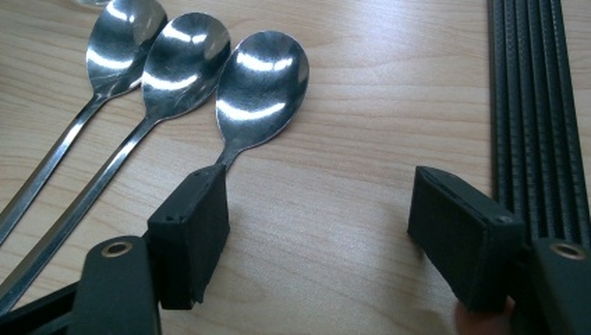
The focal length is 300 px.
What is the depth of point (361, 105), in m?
0.135
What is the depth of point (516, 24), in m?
0.163
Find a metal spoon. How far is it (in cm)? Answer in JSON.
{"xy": [264, 80], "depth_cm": 12.0}
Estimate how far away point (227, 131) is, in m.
0.121
